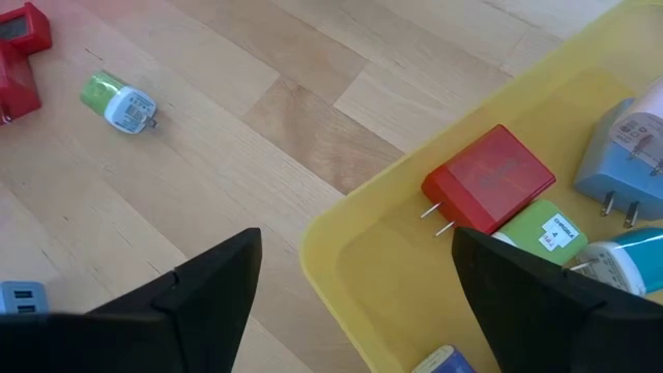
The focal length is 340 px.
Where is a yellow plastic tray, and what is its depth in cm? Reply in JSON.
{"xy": [376, 262], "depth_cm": 20.4}
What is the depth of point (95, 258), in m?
0.22
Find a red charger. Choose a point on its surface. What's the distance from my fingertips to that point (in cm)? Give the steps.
Where the fingertips would meet: at (364, 243), depth ≈ 10.9 cm
Red charger: at (482, 187), depth ≈ 18.3 cm
Forward = object depth - fingertip depth = 18.3 - 10.9 = 7.4 cm
Right of the fingertips ≈ 7.2 cm
Down from the fingertips ≈ -1.8 cm
Total distance = √(forward² + right² + down²) = √(7.4² + 7.2² + (-1.8)²) = 10.5 cm
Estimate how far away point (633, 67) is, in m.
0.23
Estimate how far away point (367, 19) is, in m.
0.26
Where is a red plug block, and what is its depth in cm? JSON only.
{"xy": [19, 96], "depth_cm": 24.5}
